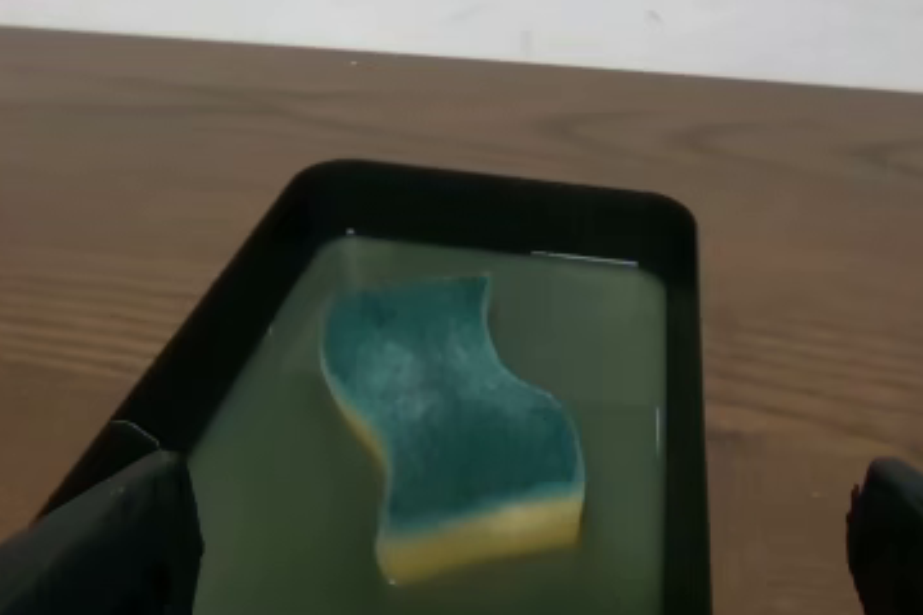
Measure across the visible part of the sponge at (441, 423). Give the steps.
Physical span ≈ 6.2 cm
Endpoints: (368, 445), (546, 393)
Span in pixels = √((546 − 368)² + (445 − 393)²) = 185 px
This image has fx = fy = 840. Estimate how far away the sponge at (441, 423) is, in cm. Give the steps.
Depth = focal length × physical span ÷ span in pixels = 840 × 6.2 ÷ 185 = 28.2 cm
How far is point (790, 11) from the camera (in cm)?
56.1
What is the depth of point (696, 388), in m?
0.306
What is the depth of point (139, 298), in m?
0.371
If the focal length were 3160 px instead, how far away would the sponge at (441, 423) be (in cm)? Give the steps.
Depth = focal length × physical span ÷ span in pixels = 3160 × 6.2 ÷ 185 = 105.9 cm
